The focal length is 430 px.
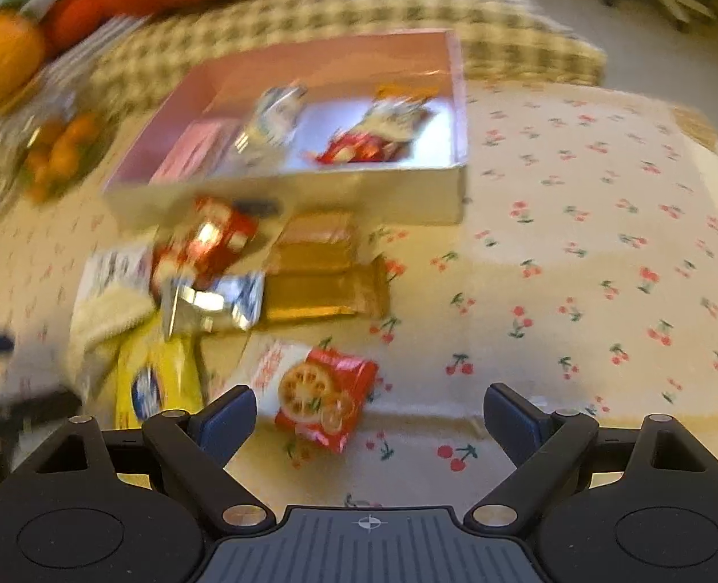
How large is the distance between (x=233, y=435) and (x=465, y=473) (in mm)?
110

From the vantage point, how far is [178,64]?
389 millimetres

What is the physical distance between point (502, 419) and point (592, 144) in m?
0.259

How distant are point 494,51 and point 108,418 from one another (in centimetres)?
42.1

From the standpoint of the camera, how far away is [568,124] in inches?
11.45

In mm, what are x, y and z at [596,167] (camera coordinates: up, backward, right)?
(88, -260, 168)

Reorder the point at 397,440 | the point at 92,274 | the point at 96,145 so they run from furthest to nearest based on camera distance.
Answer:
the point at 96,145 > the point at 92,274 > the point at 397,440

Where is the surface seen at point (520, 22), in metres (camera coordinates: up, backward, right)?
(0.251, -0.319, 0.149)

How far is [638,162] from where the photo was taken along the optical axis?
257 millimetres

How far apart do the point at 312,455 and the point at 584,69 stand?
396mm

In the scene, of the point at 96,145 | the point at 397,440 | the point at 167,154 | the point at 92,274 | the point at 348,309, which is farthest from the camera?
the point at 96,145

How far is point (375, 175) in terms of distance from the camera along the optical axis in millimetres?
226

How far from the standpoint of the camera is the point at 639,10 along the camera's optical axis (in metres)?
1.173

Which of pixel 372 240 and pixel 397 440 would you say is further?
pixel 372 240

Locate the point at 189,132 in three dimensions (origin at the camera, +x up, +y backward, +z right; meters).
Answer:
(0.131, -0.316, -0.141)

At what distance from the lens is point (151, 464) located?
81 millimetres

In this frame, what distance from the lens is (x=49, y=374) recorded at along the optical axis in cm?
24.4

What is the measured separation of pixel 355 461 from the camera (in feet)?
0.598

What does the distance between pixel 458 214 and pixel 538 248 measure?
51 millimetres

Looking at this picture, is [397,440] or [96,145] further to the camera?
[96,145]

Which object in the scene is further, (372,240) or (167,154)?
(167,154)

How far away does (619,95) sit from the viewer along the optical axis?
0.305 m

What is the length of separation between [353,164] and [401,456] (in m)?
0.164
